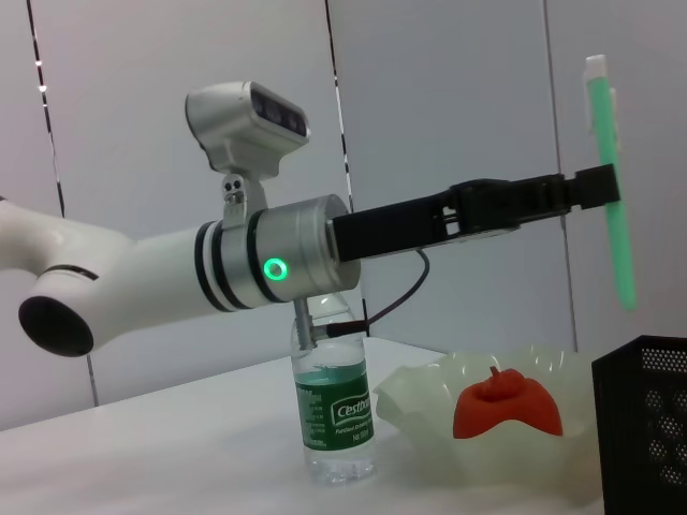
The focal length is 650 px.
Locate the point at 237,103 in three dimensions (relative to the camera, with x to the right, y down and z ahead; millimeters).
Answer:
(-71, -98, 410)

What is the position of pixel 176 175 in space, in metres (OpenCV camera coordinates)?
(-0.244, -0.117, 0.914)

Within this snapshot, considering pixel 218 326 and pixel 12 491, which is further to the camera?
pixel 218 326

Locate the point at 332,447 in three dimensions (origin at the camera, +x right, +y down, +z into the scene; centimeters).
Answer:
(-1.5, 15.1, 52.0)

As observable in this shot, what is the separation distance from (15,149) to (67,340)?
0.461 metres

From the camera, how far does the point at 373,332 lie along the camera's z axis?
1038mm

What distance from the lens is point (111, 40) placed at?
871 millimetres

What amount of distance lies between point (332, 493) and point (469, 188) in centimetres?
27.5

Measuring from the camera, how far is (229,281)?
0.436 m

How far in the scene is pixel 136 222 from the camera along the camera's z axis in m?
0.894

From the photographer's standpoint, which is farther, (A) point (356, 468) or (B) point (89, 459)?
(B) point (89, 459)

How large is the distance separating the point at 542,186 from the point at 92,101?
676 mm

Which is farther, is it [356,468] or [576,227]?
[576,227]

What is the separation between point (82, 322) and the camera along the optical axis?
45.9 centimetres

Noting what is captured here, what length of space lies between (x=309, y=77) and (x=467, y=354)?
21.39 inches

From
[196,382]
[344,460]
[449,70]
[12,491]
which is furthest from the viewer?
[196,382]

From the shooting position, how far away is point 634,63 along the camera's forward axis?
0.575m

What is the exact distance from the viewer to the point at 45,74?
83.6cm

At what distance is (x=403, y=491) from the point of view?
0.502 m

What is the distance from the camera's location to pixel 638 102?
0.578 meters

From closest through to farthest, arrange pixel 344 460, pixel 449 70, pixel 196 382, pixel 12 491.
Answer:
pixel 344 460, pixel 12 491, pixel 449 70, pixel 196 382

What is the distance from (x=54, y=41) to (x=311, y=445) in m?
0.634

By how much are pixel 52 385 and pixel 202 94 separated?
0.592 m
